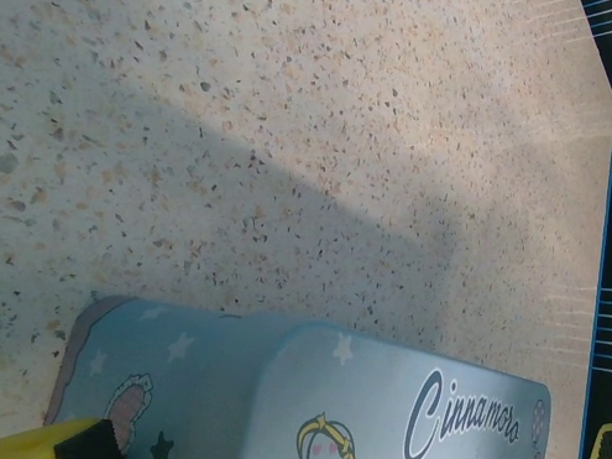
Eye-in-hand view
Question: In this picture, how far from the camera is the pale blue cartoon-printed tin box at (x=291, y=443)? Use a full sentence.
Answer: The photo places the pale blue cartoon-printed tin box at a depth of 3 inches.

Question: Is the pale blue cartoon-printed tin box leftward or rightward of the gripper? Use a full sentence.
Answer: From the hand's current position, the pale blue cartoon-printed tin box is to the left.

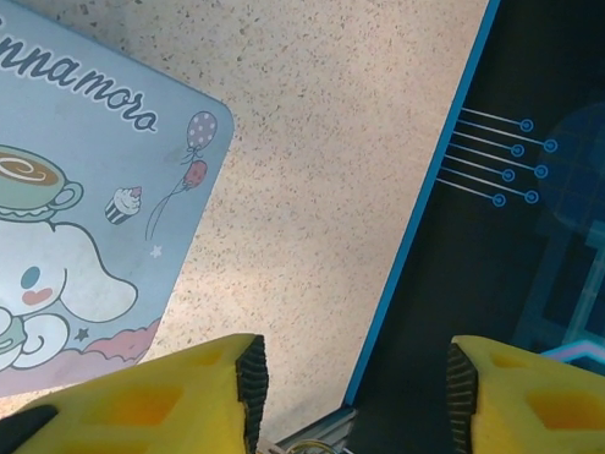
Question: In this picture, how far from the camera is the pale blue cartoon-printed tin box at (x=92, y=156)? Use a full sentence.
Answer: The photo places the pale blue cartoon-printed tin box at a depth of 7 inches.

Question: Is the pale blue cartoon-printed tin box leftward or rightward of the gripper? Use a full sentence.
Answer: From the hand's current position, the pale blue cartoon-printed tin box is to the left.

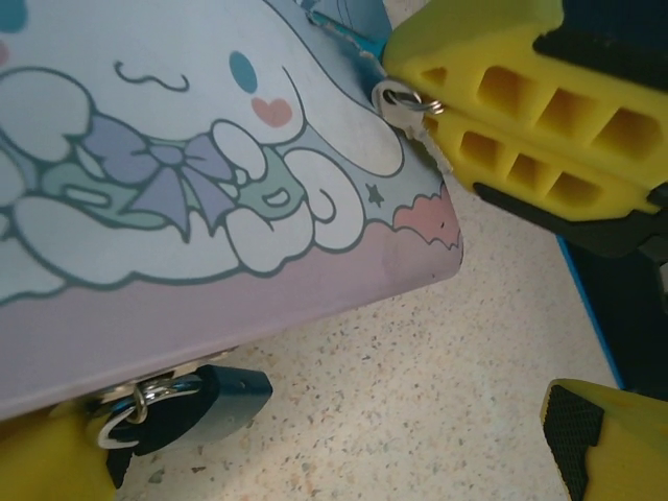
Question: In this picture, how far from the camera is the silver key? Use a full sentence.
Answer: The photo places the silver key at a depth of 4 inches.

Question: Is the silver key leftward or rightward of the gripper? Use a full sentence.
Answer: From the hand's current position, the silver key is to the right.

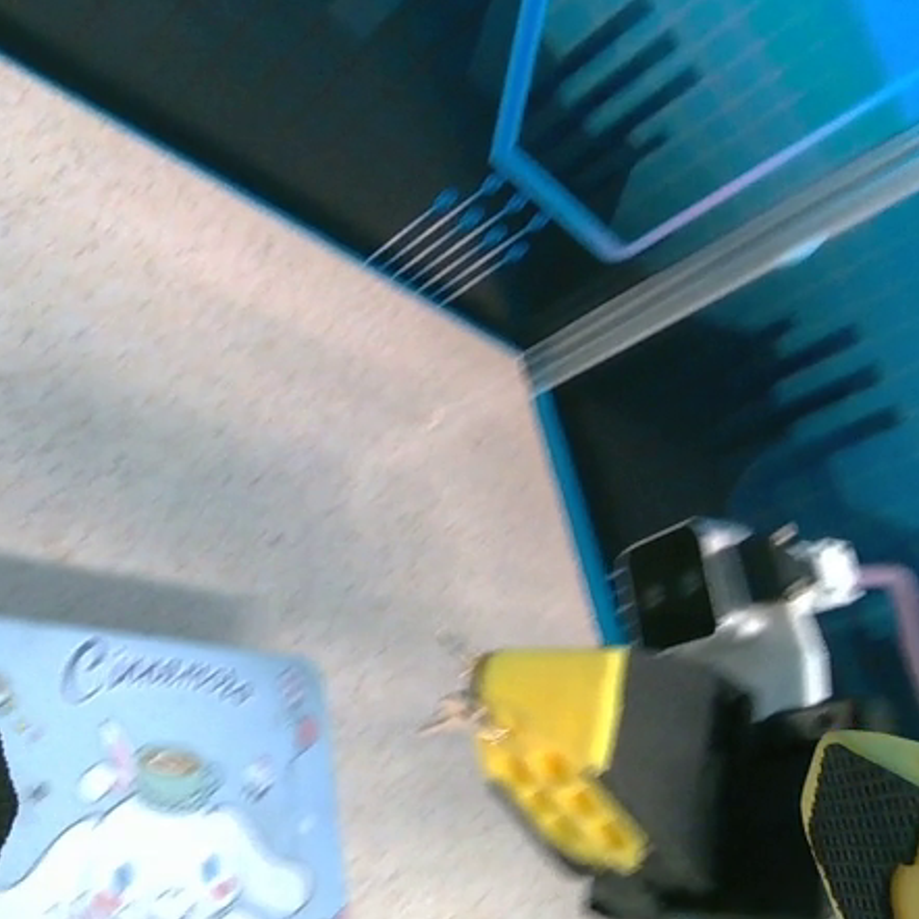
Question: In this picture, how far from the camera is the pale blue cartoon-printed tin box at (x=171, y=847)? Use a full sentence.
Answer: The photo places the pale blue cartoon-printed tin box at a depth of 11 inches.

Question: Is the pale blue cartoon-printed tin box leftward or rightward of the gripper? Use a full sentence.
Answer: From the hand's current position, the pale blue cartoon-printed tin box is to the left.

